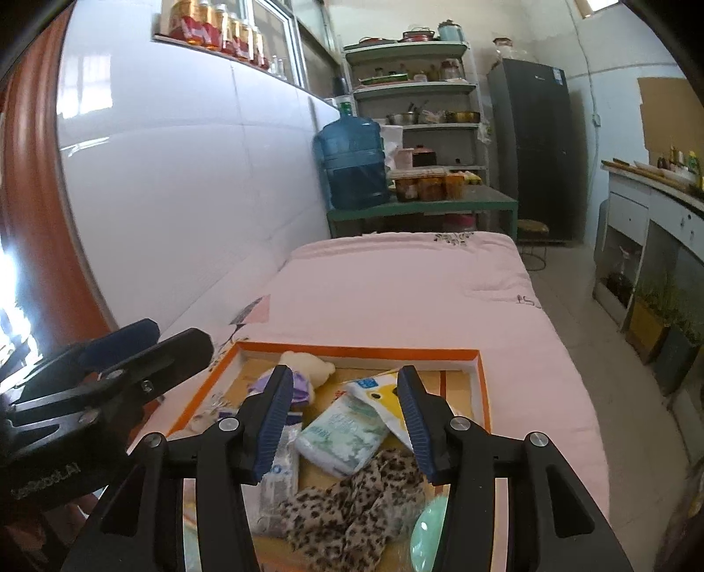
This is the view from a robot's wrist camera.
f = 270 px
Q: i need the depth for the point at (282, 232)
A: 721 mm
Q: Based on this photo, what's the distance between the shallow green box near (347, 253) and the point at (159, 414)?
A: can't see any shallow green box
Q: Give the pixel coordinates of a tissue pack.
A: (343, 433)
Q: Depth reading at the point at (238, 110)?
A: 481 mm
